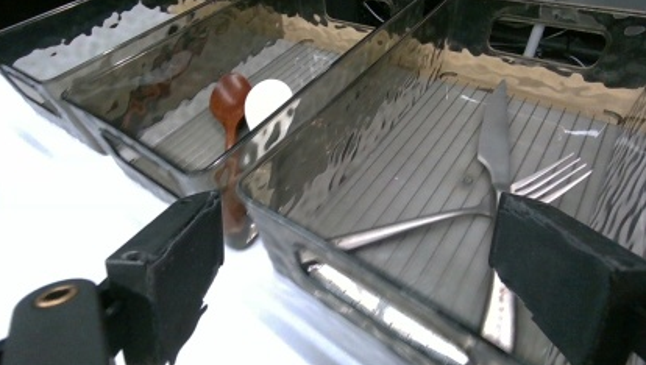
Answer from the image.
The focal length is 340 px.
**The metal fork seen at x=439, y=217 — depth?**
Approx. 21.8 cm

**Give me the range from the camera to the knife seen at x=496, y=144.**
Approx. 26.0 cm

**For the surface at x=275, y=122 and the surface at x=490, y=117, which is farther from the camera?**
The surface at x=490, y=117

